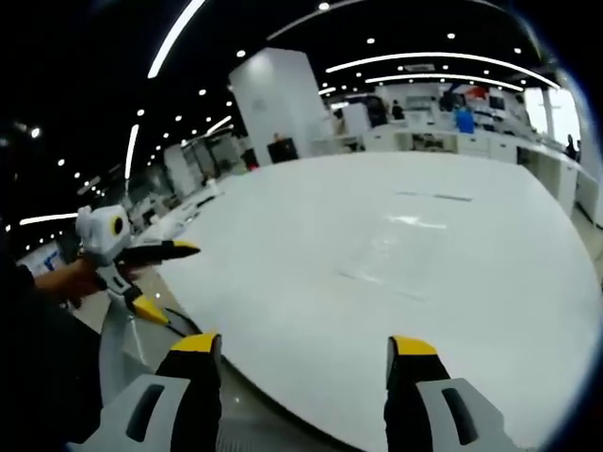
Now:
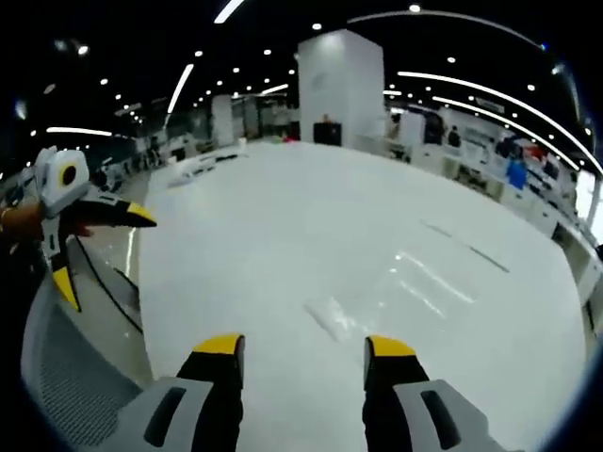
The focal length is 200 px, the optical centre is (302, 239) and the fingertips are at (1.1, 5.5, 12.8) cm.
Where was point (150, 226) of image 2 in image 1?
[194, 253]
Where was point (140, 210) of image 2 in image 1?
[186, 242]
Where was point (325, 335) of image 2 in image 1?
[355, 282]
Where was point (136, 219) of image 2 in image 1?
[182, 251]
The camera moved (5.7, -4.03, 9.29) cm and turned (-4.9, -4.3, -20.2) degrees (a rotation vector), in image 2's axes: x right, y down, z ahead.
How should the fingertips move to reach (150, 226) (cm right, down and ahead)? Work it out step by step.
Match in image 1: (194, 253)
Lens distortion: too large to triangulate
Estimated depth ≈ 20.7 cm
Right of the camera ≈ -20.1 cm
Down from the camera ≈ -1.8 cm
Offset = (right, down, depth) − fingertips = (-20.1, -1.8, 20.7) − (1.1, 5.5, 12.8) = (-21.2, -7.3, 7.9) cm
Between the fingers? no
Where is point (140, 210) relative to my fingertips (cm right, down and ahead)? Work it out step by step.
Match in image 1: (186, 242)
Lens distortion: too large to triangulate
Estimated depth ≈ 19.5 cm
Right of the camera ≈ -21.1 cm
Down from the camera ≈ -3.8 cm
Offset = (right, down, depth) − fingertips = (-21.1, -3.8, 19.5) − (1.1, 5.5, 12.8) = (-22.2, -9.3, 6.7) cm
Between the fingers? no
